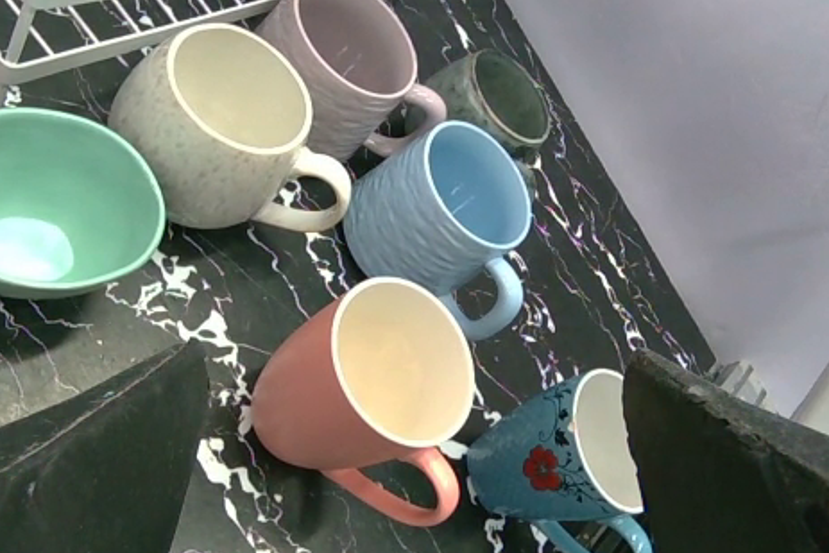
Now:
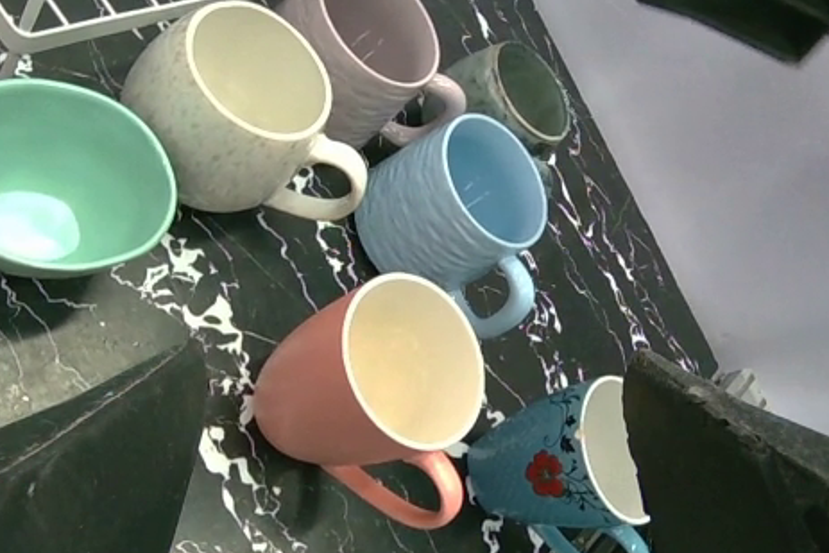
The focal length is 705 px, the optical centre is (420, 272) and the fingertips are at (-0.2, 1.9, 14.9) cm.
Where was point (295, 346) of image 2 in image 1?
[288, 354]
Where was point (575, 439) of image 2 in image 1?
[569, 432]
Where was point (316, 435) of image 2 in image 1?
[312, 440]
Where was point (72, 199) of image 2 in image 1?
[64, 222]
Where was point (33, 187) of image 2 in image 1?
[25, 212]
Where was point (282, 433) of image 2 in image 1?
[280, 441]
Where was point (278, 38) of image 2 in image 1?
[257, 57]
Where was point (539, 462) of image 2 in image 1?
[535, 457]
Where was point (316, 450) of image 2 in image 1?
[313, 455]
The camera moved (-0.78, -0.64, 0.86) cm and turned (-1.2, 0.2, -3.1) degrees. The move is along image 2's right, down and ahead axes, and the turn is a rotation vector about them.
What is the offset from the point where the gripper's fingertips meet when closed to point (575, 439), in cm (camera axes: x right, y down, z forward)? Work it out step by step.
Same point in image 1: (569, 432)
Lens distortion: small
Without the rotation = (569, 432) rotated by (1.2, -0.2, 3.1) degrees = (557, 424)
Parallax in x = 557 - 575 = -18 px
Pixels from centre = 557 - 420 = 137 px
Depth = (focal length × move right - pixels from centre × move ahead) / parallax = (705 × (-0.78) - 137 × 0.86) / (-18) = (-549.9 - 117.82) / (-18) = -667.72 / (-18) = 37.1 cm
Right of the camera = (x - centre x) × depth / focal length = (575 - 420) × 37.1 / 705 = 8.2 cm
Down from the camera = (y - centre y) × depth / focal length = (439 - 272) × 37.1 / 705 = 8.8 cm
From the fingertips = (right, down, depth) - fingertips = (8.2, 8.8, 37.1) - (-0.2, 1.9, 14.9) = (8.4, 6.9, 22.2) cm
Between the fingers? no
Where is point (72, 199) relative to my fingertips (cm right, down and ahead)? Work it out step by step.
Same point in image 1: (64, 222)
Lens distortion: small, but there's too little parallax to triangulate reliably
Depth by eye ≈ 33.1 cm
Right of the camera ≈ -16.5 cm
Down from the camera ≈ -3.5 cm
From the fingertips = (right, down, depth) - fingertips = (-16.5, -3.5, 33.1) - (-0.2, 1.9, 14.9) = (-16.3, -5.4, 18.2) cm
Between the fingers? no
